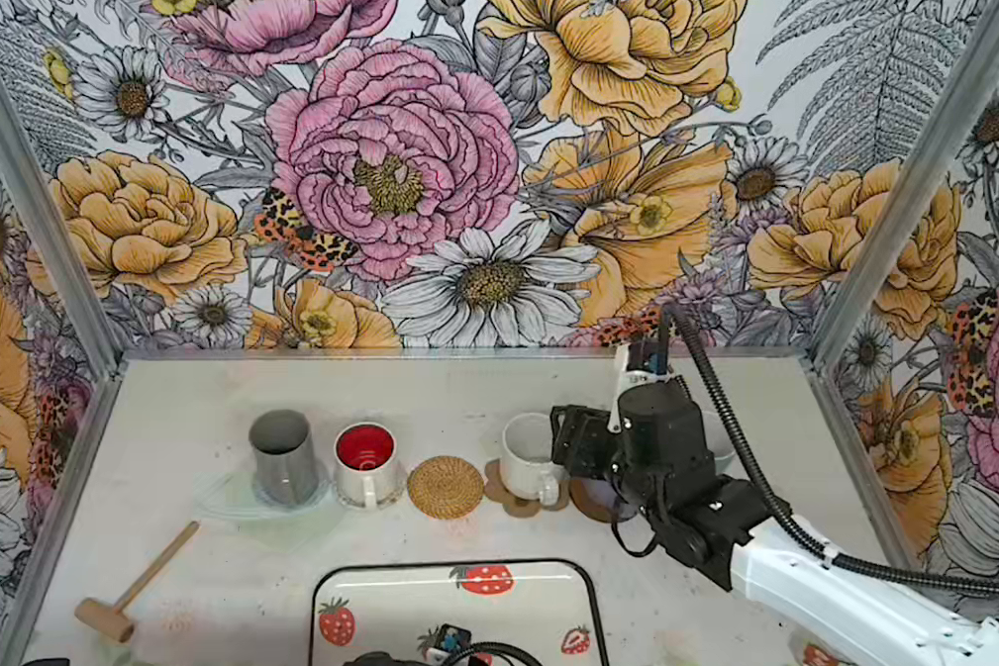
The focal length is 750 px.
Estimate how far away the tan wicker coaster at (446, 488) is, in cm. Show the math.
Physical size ≈ 10.8 cm
Opposite edges: (420, 462), (471, 513)
Apparent size = √((471 − 420)² + (513 − 462)²) = 72 px
Distance = focal length × physical size / apparent size = 750 × 10.8 / 72 = 112.5 cm
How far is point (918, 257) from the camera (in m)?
1.06
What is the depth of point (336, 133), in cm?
99.9
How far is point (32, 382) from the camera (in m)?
1.06
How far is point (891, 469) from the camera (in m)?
1.12
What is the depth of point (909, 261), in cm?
107.0
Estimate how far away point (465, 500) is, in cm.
105.3
